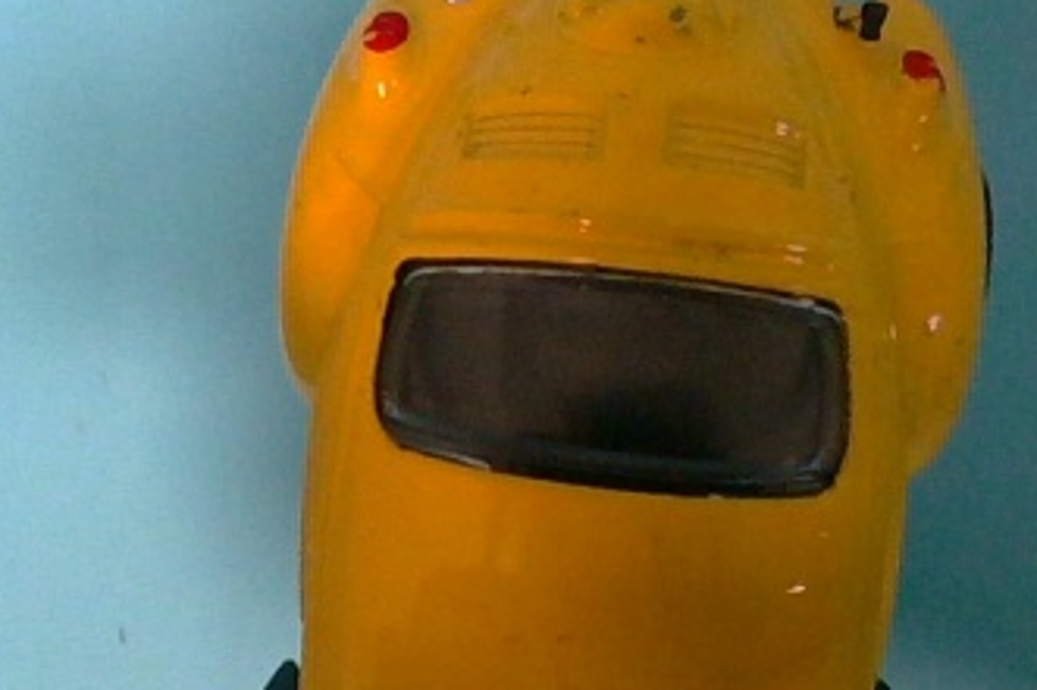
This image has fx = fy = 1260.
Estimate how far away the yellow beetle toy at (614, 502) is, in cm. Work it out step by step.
Real span: about 3.6 cm
Endpoints: (312, 427), (896, 573)
Apparent span = sqrt((896 - 312)^2 + (573 - 427)^2) = 602 px
Depth = focal length * real span / apparent span = 1260 * 3.6 / 602 = 7.5 cm
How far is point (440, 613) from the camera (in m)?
0.07
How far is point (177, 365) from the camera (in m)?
0.14
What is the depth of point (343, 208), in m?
0.09
